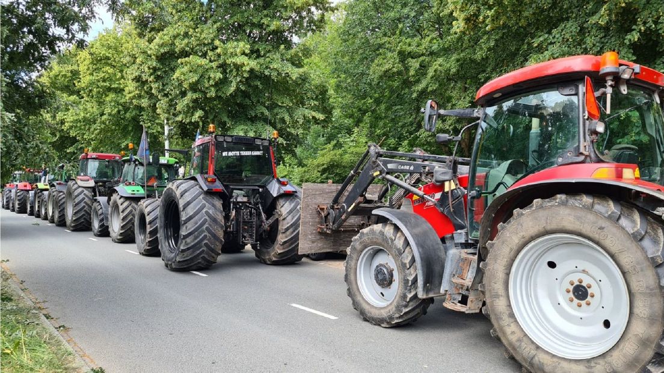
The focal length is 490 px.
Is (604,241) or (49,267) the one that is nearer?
(604,241)

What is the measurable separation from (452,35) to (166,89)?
28.8 ft

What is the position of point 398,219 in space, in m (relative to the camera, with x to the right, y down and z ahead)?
(0.71, 0.35, 5.26)

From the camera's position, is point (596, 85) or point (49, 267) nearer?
point (596, 85)

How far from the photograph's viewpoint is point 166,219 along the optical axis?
9.38 m

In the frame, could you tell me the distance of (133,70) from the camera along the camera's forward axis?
15984 millimetres

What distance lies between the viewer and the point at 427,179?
19.8ft

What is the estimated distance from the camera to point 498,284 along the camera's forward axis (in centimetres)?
392

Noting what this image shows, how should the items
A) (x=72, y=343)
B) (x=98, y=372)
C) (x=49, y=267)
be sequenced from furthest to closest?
1. (x=49, y=267)
2. (x=72, y=343)
3. (x=98, y=372)

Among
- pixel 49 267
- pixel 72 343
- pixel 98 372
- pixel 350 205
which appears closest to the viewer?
pixel 98 372

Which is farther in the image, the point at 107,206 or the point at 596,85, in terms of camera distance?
the point at 107,206

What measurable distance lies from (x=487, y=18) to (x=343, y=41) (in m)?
10.3

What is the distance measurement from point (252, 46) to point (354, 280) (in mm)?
11517

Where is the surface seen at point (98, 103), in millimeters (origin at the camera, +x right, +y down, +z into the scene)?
(-12032, -4269, 25297)

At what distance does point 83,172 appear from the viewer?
16.5 meters

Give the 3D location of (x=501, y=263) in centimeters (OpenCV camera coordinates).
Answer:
(136, 62, 392)

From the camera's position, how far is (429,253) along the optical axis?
16.3ft

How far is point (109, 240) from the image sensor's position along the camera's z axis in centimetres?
1373

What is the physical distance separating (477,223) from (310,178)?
1375 centimetres

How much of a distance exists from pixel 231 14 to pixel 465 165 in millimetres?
11912

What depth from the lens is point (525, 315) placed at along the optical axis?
12.6 feet

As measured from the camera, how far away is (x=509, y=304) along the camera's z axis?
3.87 metres

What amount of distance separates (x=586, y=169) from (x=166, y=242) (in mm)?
7558
